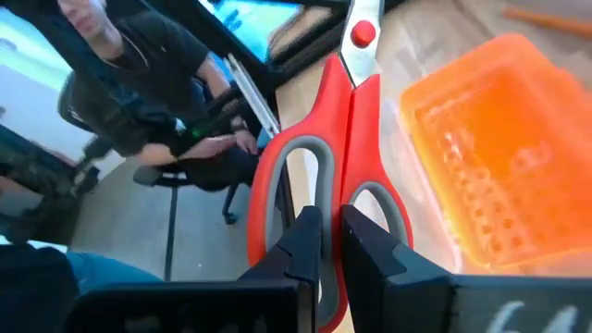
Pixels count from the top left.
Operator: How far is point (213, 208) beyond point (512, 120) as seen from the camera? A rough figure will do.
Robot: 160 cm.
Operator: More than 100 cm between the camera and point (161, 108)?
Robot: No.
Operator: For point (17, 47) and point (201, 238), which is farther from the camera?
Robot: Point (17, 47).
